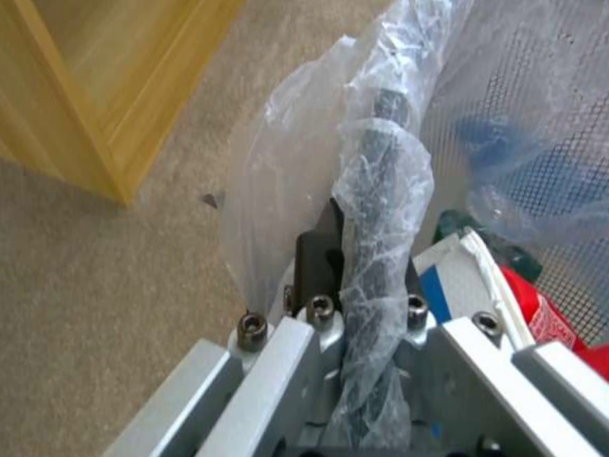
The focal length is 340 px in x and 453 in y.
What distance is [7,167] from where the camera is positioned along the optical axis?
0.55 metres

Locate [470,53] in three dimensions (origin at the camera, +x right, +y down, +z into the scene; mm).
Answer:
(83, -66, 166)

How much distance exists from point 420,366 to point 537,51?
0.480ft

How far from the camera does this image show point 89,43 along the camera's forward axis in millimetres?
550

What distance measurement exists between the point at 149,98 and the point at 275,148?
0.45 meters

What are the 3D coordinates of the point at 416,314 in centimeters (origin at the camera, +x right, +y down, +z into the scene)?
(3.3, 1.9, 9.8)

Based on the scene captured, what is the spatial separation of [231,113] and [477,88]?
1.612 feet

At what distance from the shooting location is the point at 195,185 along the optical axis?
539 millimetres

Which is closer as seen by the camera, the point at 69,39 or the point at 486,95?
the point at 486,95

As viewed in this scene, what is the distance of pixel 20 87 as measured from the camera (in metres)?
0.40

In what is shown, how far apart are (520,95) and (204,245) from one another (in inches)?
16.40

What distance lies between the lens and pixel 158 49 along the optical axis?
551 mm

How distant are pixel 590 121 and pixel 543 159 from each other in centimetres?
2.5

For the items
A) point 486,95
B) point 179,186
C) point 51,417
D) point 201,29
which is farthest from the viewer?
point 201,29

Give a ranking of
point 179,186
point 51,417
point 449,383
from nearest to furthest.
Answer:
point 449,383, point 51,417, point 179,186

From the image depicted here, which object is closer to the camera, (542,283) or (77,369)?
(542,283)

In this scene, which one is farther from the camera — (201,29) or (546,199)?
(201,29)

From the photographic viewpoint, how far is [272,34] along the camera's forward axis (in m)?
0.70

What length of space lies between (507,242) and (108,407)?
43.3 cm

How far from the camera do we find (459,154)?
0.20 meters

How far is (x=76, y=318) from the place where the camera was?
44.5 cm

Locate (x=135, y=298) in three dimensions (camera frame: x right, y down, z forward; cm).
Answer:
(-22.6, 7.0, 45.8)

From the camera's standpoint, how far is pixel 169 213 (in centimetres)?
51.5
